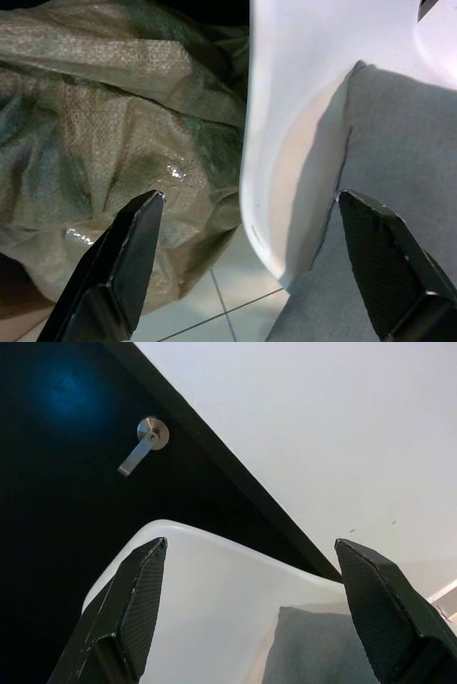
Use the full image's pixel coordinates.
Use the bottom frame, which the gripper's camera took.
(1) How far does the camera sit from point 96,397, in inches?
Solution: 19.9 in.
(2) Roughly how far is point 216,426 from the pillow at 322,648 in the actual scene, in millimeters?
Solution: 413 mm.
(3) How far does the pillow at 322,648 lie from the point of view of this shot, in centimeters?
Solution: 46.4 cm.
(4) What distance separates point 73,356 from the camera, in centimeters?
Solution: 47.3 cm.
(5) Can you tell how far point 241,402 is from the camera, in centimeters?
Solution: 51.0 cm.
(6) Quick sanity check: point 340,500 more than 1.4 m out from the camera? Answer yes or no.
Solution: No.
